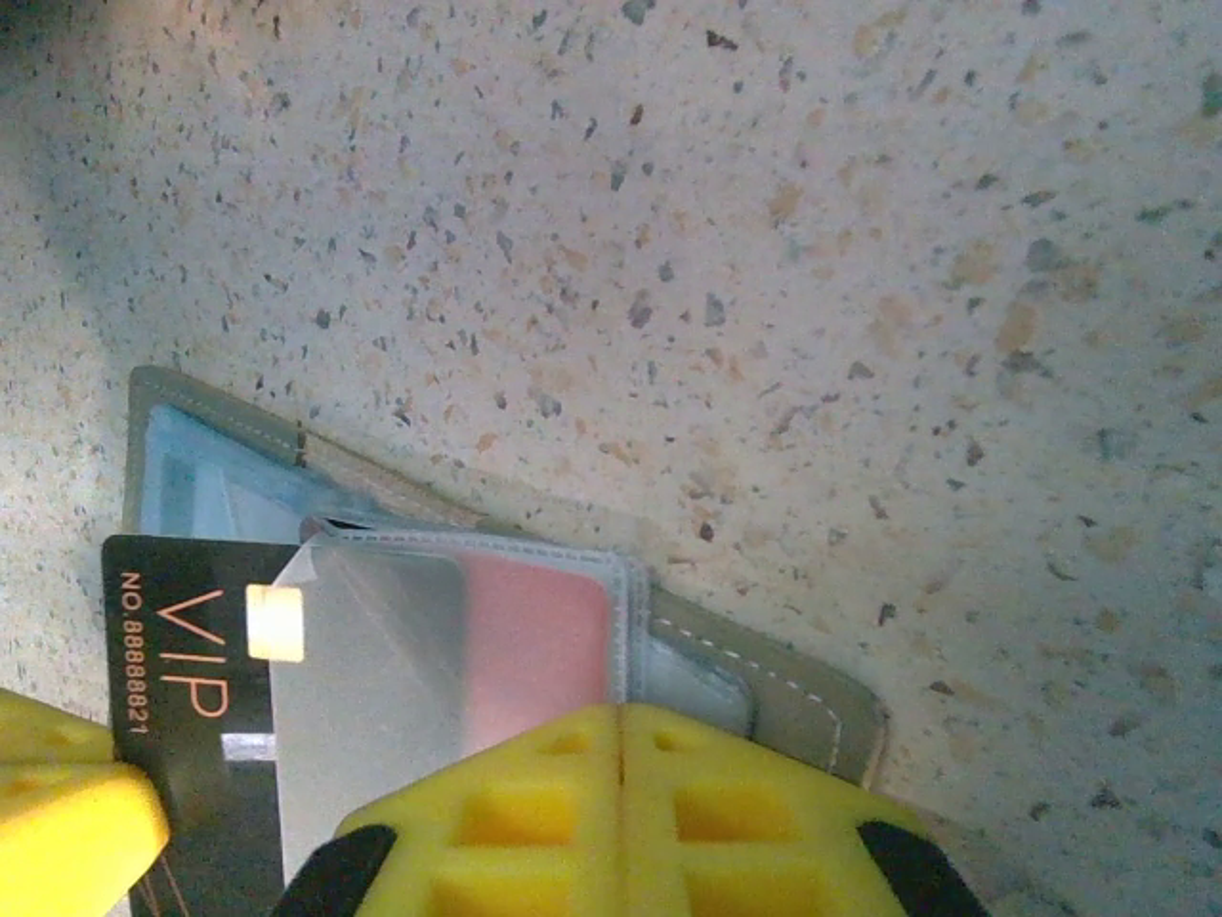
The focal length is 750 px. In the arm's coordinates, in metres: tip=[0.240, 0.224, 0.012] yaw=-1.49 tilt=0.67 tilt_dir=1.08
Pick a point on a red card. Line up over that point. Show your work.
Red card: pixel (545, 640)
Where the gripper would land: (647, 727)
Offset right in the picture ≈ -0.011 m
Offset up in the picture ≈ 0.011 m
Picture right, in the arm's axes = (cos(yaw), sin(yaw)) = (cos(-1.49), sin(-1.49)) = (0.081, -0.997)
Picture up, in the arm's axes = (-sin(yaw), cos(yaw)) = (0.997, 0.081)
Move = offset right × picture right + offset up × picture up = -0.011 × (0.081, -0.997) + 0.011 × (0.997, 0.081) = (0.010, 0.012) m
New position = tip + move = (0.240, 0.224) + (0.010, 0.012) = (0.250, 0.236) m
Distance to move = √(0.010² + 0.012²) = 0.016 m
Lined up already (within 0.02 m)? 0.016 < 0.02, so yes
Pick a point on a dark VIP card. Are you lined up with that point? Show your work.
Dark VIP card: pixel (182, 661)
Where the gripper would land: (647, 727)
Offset right in the picture ≈ -0.062 m
Offset up in the picture ≈ 0.004 m
Picture right, in the arm's axes = (cos(yaw), sin(yaw)) = (cos(-1.49), sin(-1.49)) = (0.081, -0.997)
Picture up, in the arm's axes = (-sin(yaw), cos(yaw)) = (0.997, 0.081)
Move = offset right × picture right + offset up × picture up = -0.062 × (0.081, -0.997) + 0.004 × (0.997, 0.081) = (-0.001, 0.062) m
New position = tip + move = (0.240, 0.224) + (-0.001, 0.062) = (0.239, 0.286) m
Distance to move = √((-0.001)² + 0.062²) = 0.062 m
Lined up (within 0.02 m)? 0.062 ≥ 0.02, so no
